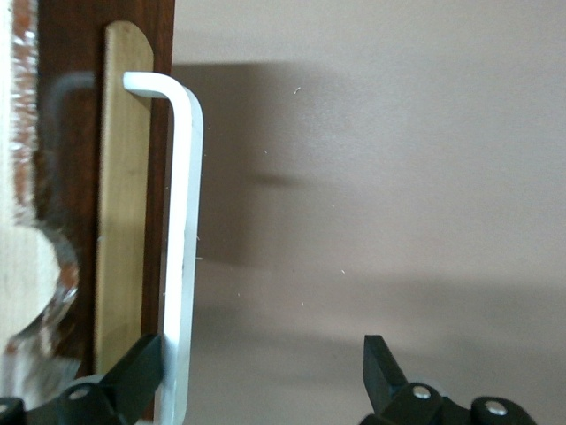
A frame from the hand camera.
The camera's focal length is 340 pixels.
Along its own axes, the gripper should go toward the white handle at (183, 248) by 0.03 m left and 0.05 m up.
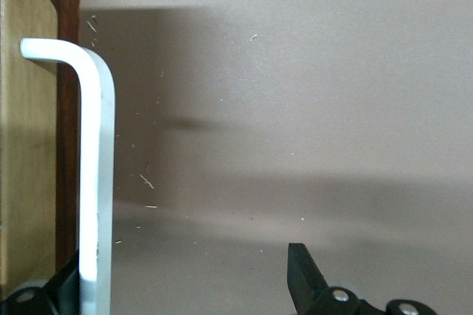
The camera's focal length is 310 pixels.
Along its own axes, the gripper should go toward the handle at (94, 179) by 0.03 m left and 0.05 m up.
